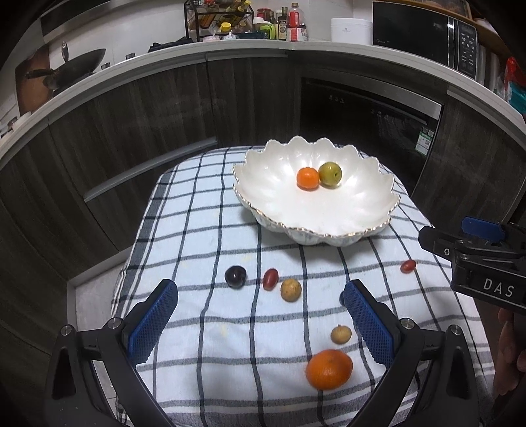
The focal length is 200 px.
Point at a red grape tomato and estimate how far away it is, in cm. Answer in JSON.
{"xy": [270, 279], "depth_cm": 24.5}
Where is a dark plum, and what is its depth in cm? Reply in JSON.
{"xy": [235, 277], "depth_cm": 24.1}
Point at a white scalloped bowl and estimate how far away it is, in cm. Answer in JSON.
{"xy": [279, 204], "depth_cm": 35.5}
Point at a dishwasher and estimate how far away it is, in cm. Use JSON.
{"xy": [368, 125], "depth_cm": 56.4}
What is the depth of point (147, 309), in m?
0.074
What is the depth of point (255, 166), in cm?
37.7
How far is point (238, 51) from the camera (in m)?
0.531
